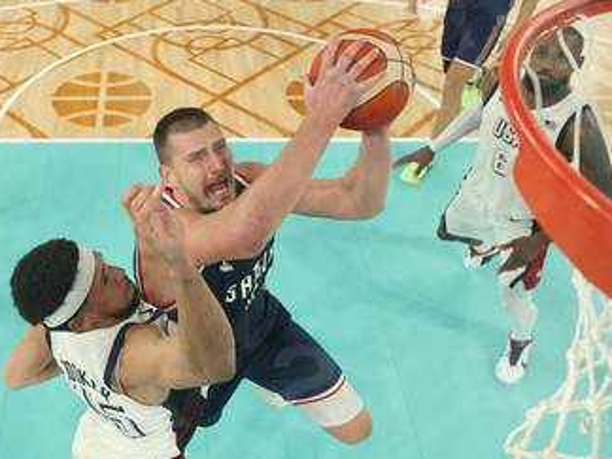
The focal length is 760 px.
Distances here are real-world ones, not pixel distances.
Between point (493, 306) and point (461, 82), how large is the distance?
1.57 meters

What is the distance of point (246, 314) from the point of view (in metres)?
2.90

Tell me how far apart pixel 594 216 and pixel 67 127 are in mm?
4569

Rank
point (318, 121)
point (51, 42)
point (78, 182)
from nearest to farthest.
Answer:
1. point (318, 121)
2. point (78, 182)
3. point (51, 42)

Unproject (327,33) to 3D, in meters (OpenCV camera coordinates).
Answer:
(0.19, -1.75, 6.66)

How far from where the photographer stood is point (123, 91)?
19.2 ft

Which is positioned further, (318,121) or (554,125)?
(554,125)

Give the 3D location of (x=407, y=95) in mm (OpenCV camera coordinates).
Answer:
(310, -412, 2317)

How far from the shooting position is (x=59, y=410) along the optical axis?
144 inches

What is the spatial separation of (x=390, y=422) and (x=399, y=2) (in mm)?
4641

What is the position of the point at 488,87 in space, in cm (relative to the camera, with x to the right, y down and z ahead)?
(91, -71, 376)

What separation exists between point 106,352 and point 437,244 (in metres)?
2.79

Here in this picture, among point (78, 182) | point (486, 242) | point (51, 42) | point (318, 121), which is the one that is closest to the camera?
point (318, 121)

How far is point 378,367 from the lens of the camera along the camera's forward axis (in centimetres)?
395

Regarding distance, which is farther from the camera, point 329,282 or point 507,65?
point 329,282

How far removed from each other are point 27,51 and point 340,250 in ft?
11.4

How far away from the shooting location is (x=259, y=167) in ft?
9.65

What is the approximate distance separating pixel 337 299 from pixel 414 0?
212cm

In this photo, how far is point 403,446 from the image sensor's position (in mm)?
3615

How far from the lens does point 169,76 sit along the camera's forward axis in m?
6.04

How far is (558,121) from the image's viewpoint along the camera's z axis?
3.15 metres

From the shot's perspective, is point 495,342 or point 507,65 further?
point 495,342

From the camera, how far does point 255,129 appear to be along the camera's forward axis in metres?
5.52
